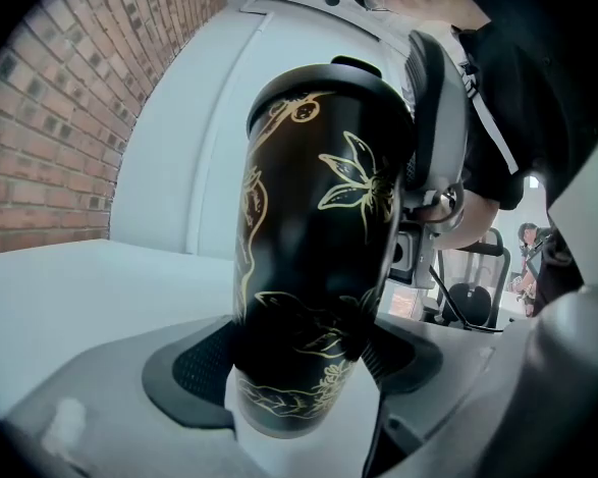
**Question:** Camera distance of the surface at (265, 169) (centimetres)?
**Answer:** Approx. 6.6 cm

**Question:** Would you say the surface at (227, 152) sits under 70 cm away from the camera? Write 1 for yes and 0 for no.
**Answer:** 1

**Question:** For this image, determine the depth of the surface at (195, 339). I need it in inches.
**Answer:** Approx. 2.4 in

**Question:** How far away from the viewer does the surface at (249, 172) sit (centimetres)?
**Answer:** Approx. 7.4 cm

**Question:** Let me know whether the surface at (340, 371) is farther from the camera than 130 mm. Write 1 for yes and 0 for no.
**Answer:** 0

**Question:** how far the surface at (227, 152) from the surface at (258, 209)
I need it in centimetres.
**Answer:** Approx. 58.9 cm

